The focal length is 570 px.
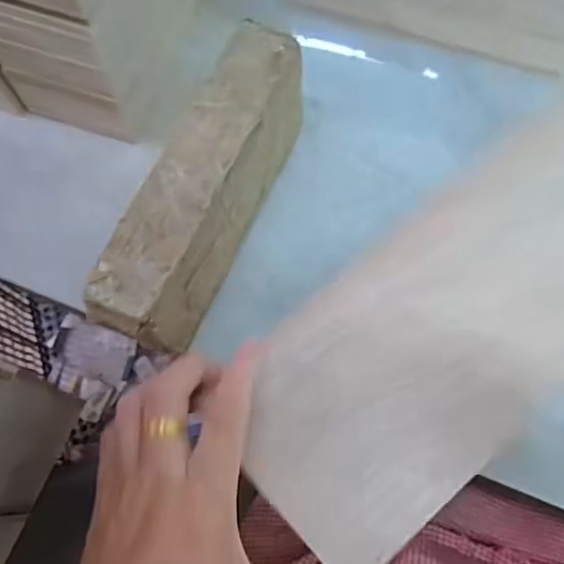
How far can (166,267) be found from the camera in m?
0.316

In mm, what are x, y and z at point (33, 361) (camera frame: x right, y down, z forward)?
(-459, 147, 1050)

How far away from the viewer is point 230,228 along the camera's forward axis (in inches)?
14.80

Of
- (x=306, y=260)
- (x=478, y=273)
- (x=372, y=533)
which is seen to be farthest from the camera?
(x=306, y=260)

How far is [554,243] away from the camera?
1.133 feet

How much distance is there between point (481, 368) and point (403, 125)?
22.1cm

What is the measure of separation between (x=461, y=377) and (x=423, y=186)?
7.34 inches

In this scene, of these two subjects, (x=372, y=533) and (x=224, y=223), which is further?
(x=224, y=223)

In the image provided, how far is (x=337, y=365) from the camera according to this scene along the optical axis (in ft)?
1.014

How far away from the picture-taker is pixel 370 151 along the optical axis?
1.468ft

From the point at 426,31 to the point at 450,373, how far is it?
1.026 feet

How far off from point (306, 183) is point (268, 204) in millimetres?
34

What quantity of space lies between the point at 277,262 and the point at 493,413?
0.621ft

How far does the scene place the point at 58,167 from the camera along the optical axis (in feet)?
1.475

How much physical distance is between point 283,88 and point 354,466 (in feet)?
0.773

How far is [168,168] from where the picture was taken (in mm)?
334

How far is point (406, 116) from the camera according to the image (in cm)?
45.2

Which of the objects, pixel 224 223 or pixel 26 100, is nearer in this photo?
pixel 224 223

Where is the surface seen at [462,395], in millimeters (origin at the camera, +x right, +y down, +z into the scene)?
(96, 60, 304)

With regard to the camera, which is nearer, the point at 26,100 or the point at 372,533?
the point at 372,533

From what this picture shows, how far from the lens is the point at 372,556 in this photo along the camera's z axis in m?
0.281

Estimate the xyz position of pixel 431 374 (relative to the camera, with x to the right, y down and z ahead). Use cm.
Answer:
(8.0, 5.0, 30.6)

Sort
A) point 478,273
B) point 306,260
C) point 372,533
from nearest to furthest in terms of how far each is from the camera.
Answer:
point 372,533 → point 478,273 → point 306,260
